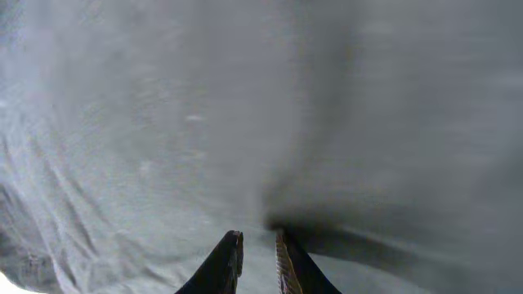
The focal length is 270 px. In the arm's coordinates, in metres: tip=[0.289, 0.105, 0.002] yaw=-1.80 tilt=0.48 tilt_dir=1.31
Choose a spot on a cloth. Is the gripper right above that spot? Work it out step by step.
Cloth: pixel (163, 122)
Spot straight below the gripper: (276, 218)
Gap right in the image ≈ -0.057 m
Gap up in the image ≈ 0.031 m
Image right, in the arm's axes = (cos(yaw), sin(yaw)) = (cos(-1.80), sin(-1.80)) = (-0.227, -0.974)
Image up, in the arm's axes = (-sin(yaw), cos(yaw)) = (0.974, -0.227)
Move = gap right × image right + gap up × image up = -0.057 × (-0.227, -0.974) + 0.031 × (0.974, -0.227) = (0.043, 0.048) m
New position = tip + move = (0.289, 0.105) + (0.043, 0.048) = (0.332, 0.153) m
Length of the move = √(0.043² + 0.048²) = 0.064 m
Lined up (within 0.02 m)? 0.064 ≥ 0.02, so no
